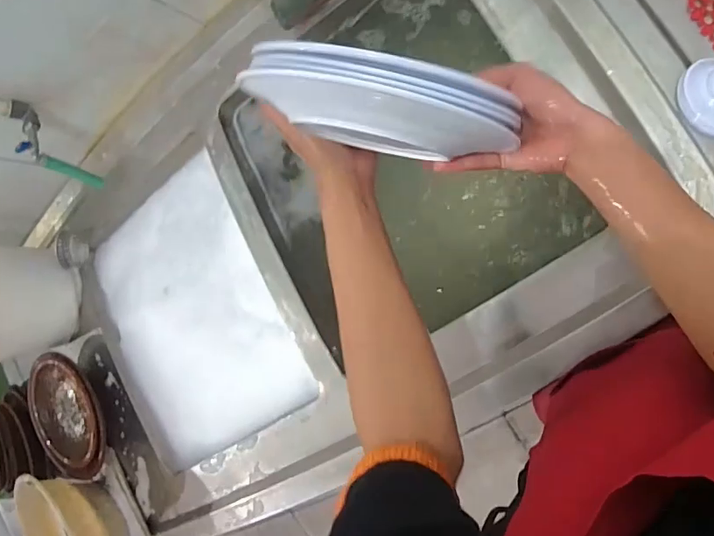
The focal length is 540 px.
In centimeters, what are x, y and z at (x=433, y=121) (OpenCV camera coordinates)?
(5.2, -10.3, 36.8)

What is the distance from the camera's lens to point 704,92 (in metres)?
0.473

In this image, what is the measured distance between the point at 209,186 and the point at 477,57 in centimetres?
47.7

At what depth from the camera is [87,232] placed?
957 millimetres

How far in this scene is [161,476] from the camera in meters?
0.919

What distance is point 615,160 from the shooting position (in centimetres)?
36.7

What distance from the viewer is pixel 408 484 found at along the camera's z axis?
36.6 cm

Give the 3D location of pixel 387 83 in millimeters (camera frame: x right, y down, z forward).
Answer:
(18, -128, 362)

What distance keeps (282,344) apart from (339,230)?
1.304 ft

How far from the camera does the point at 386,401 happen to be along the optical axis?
420 millimetres

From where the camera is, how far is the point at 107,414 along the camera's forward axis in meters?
0.969

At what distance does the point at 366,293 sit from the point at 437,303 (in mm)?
240

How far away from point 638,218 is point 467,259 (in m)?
0.305

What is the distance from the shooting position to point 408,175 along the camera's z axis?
2.406 feet

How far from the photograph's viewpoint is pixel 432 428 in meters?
0.413

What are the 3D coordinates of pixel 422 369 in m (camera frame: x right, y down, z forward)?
(0.052, 0.083, 0.437)
